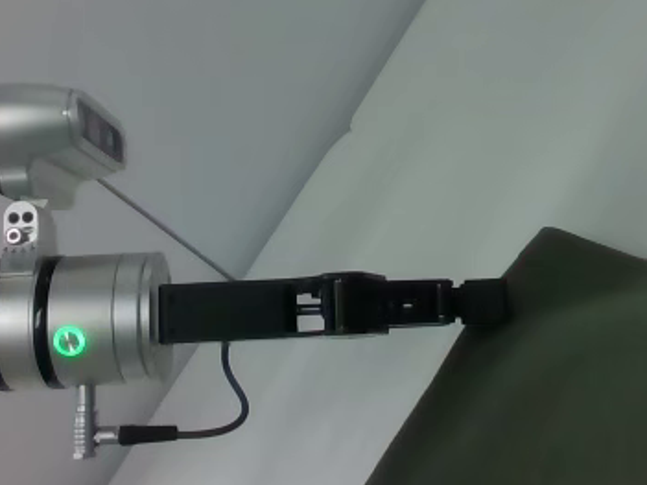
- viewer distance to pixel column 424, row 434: 52 centimeters
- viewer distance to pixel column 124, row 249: 91 centimeters
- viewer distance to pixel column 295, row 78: 98 centimeters
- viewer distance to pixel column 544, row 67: 69 centimeters
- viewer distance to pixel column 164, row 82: 93 centimeters
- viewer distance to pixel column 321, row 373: 67 centimeters
